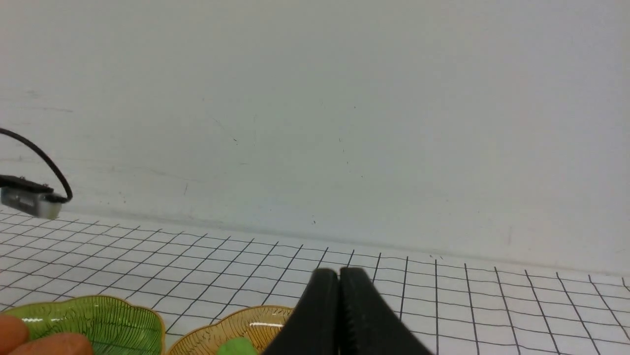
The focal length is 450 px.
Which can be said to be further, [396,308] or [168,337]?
[396,308]

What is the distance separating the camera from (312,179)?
0.807m

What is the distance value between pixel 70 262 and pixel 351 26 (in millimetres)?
598

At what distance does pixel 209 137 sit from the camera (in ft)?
2.720

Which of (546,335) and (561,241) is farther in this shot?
(561,241)

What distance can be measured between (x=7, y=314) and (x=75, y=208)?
45.6 cm

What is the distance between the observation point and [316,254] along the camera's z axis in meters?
0.786

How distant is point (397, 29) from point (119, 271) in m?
0.581

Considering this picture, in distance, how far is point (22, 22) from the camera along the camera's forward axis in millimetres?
846

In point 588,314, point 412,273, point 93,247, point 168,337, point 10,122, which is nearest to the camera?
point 168,337

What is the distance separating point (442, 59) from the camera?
692 mm

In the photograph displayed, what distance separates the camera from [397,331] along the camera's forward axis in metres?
0.084

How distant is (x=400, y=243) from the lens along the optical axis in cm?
80.4

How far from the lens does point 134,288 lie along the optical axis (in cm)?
66.5

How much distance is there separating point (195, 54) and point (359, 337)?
78.4cm

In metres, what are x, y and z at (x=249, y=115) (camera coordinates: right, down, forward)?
(-0.134, -0.125, 0.796)

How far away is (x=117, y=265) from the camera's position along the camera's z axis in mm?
732

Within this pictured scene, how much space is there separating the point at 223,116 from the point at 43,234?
40.8 centimetres

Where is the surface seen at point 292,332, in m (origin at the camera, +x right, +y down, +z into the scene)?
(-0.006, 0.028, 0.084)

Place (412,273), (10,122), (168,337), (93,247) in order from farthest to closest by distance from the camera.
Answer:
(10,122), (93,247), (412,273), (168,337)

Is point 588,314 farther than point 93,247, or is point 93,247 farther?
point 93,247

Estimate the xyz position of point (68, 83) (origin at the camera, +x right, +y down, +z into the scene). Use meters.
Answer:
(-0.493, -0.197, 0.862)

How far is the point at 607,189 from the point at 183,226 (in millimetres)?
747
